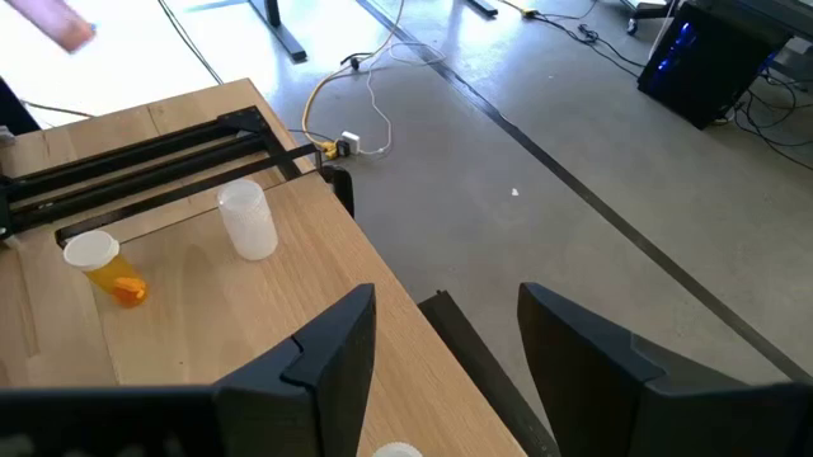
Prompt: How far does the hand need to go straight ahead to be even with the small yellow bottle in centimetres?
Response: 13.3 cm

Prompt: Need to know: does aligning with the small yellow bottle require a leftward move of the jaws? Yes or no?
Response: Yes

